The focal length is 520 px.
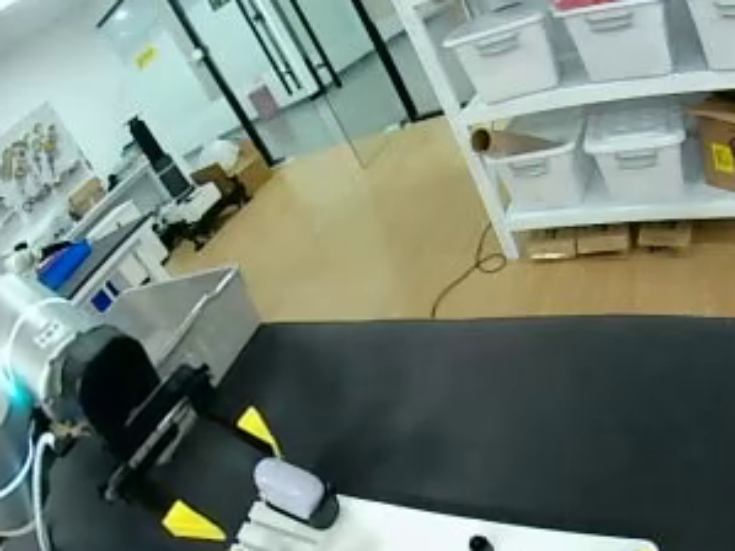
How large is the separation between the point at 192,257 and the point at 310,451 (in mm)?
3549

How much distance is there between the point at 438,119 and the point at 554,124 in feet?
6.428

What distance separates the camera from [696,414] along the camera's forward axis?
0.859 ft

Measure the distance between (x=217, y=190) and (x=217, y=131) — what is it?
2.977 ft

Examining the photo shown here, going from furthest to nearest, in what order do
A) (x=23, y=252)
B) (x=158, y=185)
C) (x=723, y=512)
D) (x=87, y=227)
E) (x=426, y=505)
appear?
(x=158, y=185) → (x=87, y=227) → (x=23, y=252) → (x=426, y=505) → (x=723, y=512)

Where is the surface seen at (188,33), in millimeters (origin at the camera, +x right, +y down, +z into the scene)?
(-1593, -2131, 3970)

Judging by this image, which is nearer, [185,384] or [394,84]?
[185,384]

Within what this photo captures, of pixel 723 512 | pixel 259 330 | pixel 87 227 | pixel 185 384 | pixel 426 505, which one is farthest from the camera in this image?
pixel 87 227

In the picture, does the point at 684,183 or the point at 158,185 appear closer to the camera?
the point at 684,183

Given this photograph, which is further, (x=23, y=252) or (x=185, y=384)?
(x=23, y=252)

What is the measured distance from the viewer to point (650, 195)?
4.673 ft

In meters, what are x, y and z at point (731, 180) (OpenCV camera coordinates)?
(1.052, -0.340, 1.266)

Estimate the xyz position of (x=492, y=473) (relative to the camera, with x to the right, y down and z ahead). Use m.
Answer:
(0.079, 0.125, 0.307)

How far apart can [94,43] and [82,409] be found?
4.954 metres

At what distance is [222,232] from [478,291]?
255.1cm

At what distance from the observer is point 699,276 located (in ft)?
4.341

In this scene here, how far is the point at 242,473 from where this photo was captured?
1.415ft

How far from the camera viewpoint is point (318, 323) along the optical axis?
22.36 inches

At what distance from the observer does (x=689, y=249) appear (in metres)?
1.433

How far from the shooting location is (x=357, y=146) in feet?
12.436

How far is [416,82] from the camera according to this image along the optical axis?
3.602 m

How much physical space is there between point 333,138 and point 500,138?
2850mm

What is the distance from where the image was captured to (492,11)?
1.594 metres
